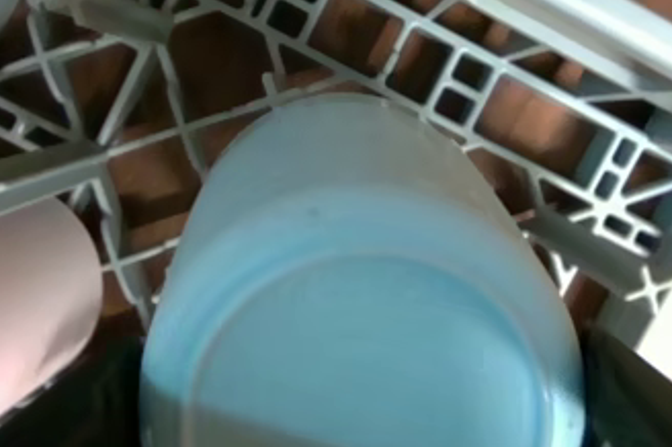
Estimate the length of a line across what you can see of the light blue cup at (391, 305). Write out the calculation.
Actual span ≈ 5.2 cm
Edges: (160, 305), (562, 305)
Span in pixels = 562 - 160 = 402 px
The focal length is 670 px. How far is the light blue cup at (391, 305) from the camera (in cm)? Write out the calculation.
Depth = focal length * actual span / span in pixels = 670 * 5.2 / 402 = 8.7 cm
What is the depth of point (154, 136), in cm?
23.7
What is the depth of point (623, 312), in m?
0.254
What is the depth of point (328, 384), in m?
0.081
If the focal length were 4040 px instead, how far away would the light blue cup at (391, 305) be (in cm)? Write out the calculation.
Depth = focal length * actual span / span in pixels = 4040 * 5.2 / 402 = 52.3 cm
